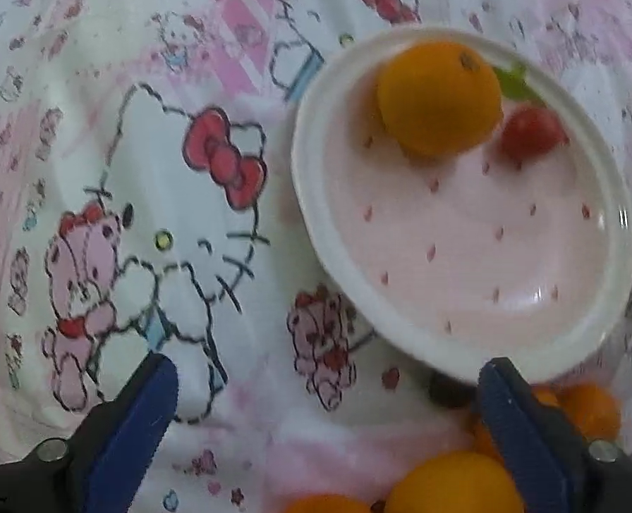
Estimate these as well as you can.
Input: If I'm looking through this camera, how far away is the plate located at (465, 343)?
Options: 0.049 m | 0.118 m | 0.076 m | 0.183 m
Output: 0.183 m
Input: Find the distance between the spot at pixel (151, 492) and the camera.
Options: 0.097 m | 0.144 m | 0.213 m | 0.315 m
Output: 0.144 m
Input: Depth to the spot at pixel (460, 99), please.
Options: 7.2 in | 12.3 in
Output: 7.2 in
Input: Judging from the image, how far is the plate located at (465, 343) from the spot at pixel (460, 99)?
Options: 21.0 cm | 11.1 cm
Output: 11.1 cm
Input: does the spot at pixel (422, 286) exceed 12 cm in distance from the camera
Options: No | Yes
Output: Yes
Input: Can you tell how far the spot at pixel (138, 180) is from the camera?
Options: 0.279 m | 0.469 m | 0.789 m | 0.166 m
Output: 0.166 m
